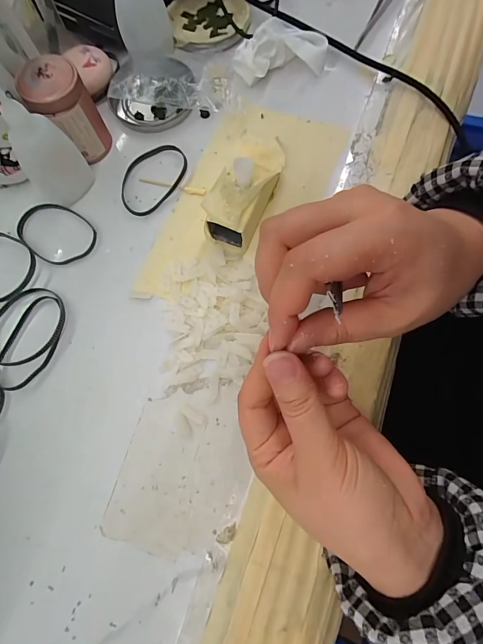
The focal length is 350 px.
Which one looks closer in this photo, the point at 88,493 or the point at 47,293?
the point at 88,493

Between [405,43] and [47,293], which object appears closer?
[47,293]

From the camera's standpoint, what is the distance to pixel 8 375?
0.254 meters

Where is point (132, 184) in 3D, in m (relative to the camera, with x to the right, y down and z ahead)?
(-0.093, -0.118, 0.303)

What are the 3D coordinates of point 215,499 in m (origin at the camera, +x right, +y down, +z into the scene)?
(-0.017, 0.116, 0.231)

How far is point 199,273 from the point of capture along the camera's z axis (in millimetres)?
272

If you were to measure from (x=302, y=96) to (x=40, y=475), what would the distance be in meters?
0.371

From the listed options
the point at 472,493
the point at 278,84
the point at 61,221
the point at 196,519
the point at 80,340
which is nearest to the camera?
the point at 472,493

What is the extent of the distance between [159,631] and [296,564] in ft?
0.300

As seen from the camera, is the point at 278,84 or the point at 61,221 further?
the point at 278,84

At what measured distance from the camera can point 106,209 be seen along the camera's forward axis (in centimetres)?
29.5

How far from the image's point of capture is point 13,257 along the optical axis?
0.283 meters

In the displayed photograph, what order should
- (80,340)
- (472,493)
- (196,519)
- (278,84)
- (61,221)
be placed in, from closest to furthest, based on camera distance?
(472,493)
(196,519)
(80,340)
(61,221)
(278,84)

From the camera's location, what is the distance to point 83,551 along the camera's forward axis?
0.743 ft

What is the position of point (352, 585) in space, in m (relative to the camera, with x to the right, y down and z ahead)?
(0.057, 0.135, 0.180)

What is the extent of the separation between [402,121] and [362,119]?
0.034 metres

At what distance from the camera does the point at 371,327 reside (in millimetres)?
167

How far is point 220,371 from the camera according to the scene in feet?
0.830

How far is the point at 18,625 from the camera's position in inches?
8.55

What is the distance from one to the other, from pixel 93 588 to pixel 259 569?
0.346 ft

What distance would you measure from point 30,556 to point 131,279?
0.649ft

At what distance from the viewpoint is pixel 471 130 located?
43.0cm

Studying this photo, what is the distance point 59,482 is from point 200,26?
0.423 meters
